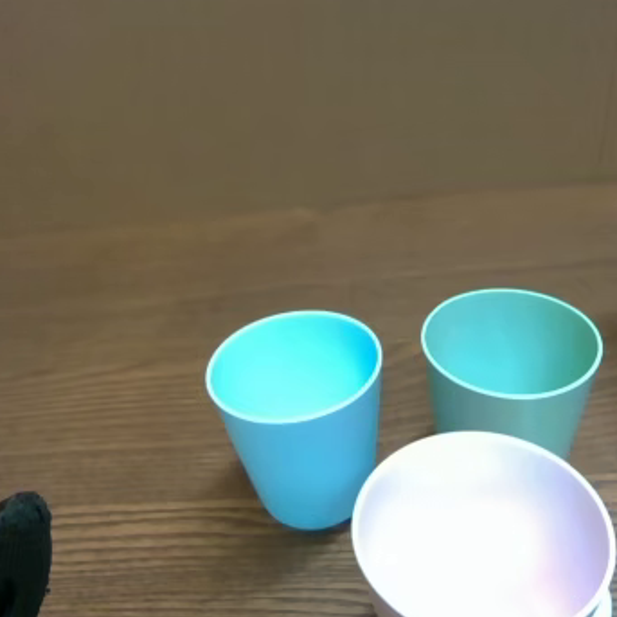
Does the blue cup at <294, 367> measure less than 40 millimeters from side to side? No.
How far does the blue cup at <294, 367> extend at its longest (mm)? 101 millimeters.
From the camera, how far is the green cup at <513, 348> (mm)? 294 millimeters.
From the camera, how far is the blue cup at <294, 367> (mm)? 290 millimeters.
